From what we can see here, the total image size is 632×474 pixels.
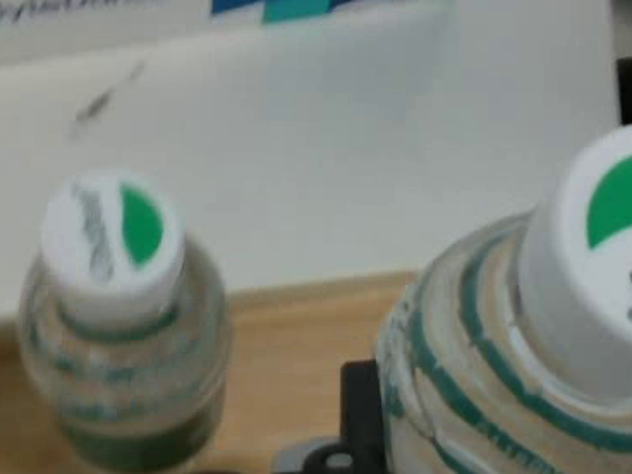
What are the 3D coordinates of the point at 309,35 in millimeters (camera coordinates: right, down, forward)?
(-3, -97, 505)

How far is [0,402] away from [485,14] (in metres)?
0.29

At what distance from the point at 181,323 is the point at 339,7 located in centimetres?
27.0

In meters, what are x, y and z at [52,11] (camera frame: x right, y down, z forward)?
(-0.108, -0.092, 0.437)

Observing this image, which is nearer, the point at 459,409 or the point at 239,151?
the point at 459,409

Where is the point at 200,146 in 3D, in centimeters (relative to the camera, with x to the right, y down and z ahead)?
(-5.3, -4.1, 47.8)

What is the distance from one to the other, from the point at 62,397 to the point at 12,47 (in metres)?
0.21

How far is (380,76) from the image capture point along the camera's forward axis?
19.90 inches

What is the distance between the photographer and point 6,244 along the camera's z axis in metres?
0.45

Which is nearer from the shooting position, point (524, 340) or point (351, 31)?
point (524, 340)

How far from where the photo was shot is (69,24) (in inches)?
17.74

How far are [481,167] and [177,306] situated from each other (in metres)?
0.26

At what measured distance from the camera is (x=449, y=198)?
488mm

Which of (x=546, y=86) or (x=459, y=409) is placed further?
(x=546, y=86)

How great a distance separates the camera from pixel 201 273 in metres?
0.28

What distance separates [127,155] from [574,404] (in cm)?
35.9

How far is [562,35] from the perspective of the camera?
0.53 meters

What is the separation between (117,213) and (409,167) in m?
0.27

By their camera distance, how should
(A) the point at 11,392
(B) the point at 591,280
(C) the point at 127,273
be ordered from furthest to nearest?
(A) the point at 11,392 → (C) the point at 127,273 → (B) the point at 591,280

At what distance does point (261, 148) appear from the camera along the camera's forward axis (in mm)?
482

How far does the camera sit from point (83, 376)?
0.911 ft

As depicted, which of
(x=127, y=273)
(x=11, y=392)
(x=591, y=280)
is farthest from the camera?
(x=11, y=392)

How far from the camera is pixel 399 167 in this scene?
0.49 metres
